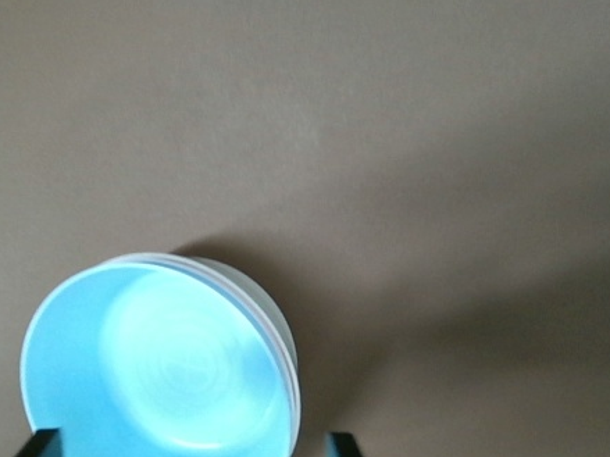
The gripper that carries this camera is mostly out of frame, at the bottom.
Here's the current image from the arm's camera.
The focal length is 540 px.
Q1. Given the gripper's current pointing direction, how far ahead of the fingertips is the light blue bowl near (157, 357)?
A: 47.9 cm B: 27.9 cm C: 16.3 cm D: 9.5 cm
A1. D

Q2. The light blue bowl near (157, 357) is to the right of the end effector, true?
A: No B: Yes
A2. A

